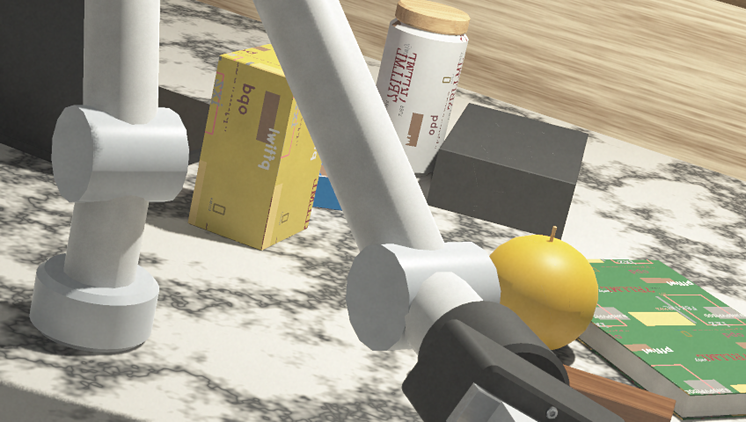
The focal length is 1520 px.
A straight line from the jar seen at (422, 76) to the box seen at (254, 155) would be 0.271 m long.
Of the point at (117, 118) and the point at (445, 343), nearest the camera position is the point at (445, 343).
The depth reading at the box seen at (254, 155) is 1.051 m.
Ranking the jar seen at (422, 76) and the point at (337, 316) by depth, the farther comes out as the jar seen at (422, 76).
